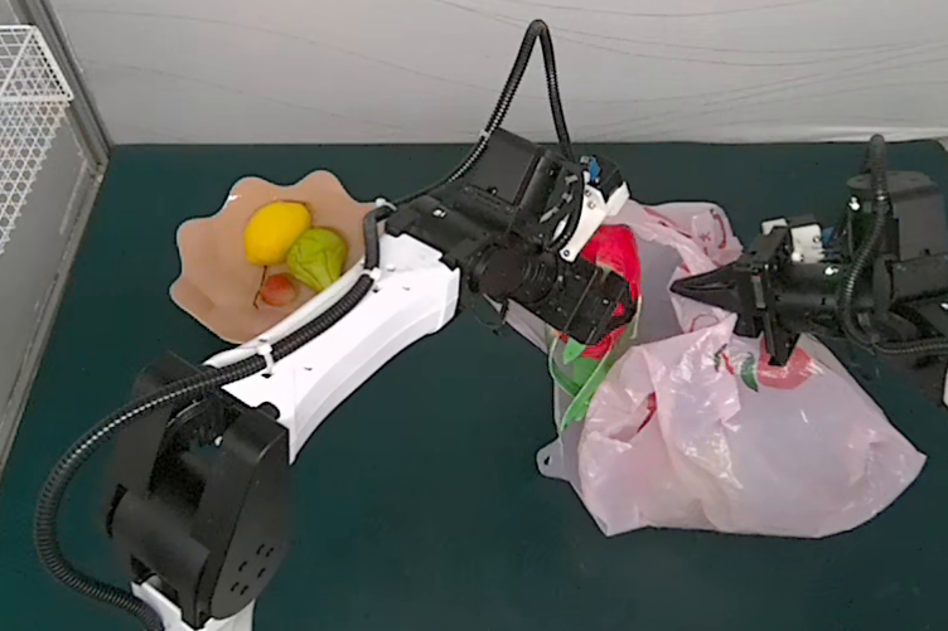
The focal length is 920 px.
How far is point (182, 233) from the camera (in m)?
1.06
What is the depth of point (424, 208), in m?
0.67
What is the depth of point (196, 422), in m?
0.52
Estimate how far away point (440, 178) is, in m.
0.72
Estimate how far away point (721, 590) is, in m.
0.85
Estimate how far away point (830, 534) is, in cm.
82.5
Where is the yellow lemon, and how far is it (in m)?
(267, 236), 1.084 m
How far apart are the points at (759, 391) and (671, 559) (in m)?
0.21
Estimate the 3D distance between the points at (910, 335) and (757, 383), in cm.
19.1
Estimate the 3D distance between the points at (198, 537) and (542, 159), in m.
0.37
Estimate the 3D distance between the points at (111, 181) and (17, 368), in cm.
27.7
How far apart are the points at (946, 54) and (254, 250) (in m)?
0.90
